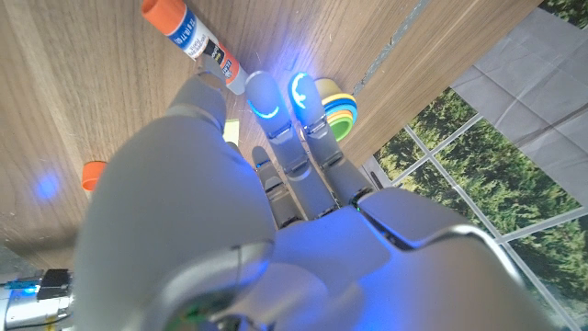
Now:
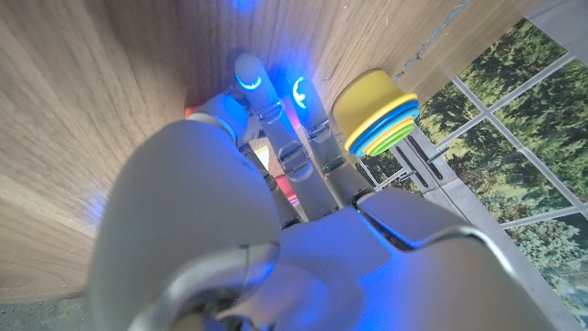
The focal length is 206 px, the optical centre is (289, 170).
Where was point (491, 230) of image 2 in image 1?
hidden
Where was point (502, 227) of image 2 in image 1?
hidden
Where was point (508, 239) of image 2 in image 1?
hidden
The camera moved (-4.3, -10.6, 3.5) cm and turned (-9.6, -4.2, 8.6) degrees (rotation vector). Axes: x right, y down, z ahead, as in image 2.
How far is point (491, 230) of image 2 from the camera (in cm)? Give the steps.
In image 1: hidden, so can't triangulate
Depth by eye ≈ 44.0 cm
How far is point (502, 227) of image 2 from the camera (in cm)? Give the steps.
In image 1: hidden, so can't triangulate
Depth by eye ≈ 42.7 cm
